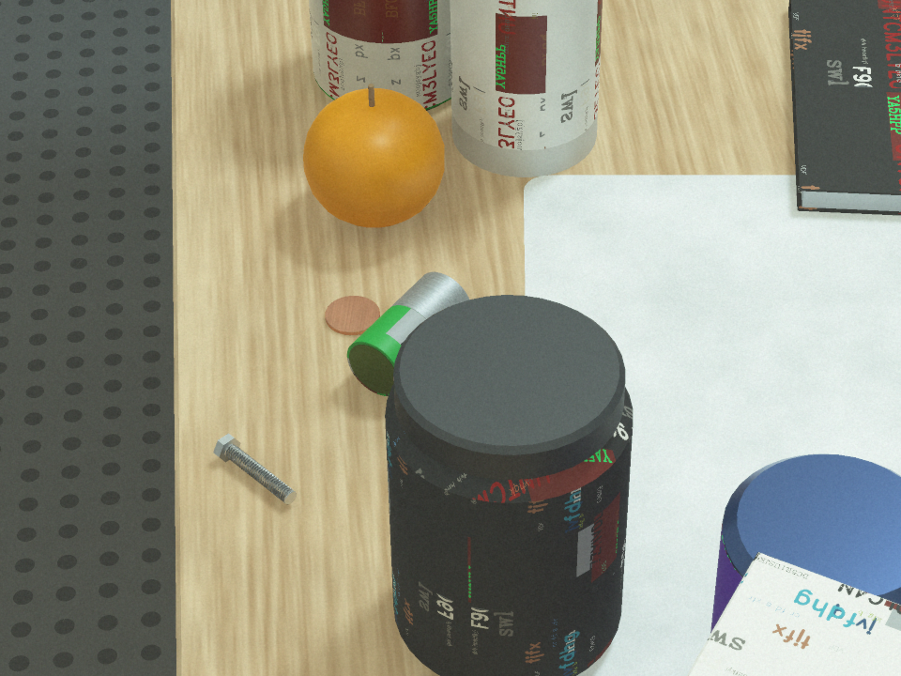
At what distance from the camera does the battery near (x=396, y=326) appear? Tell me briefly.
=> Looks like 0.867 metres.
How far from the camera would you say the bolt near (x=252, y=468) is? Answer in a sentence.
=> I'd estimate 0.838 metres.
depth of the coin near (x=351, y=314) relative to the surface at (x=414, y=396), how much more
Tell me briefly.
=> Estimated 0.206 metres.
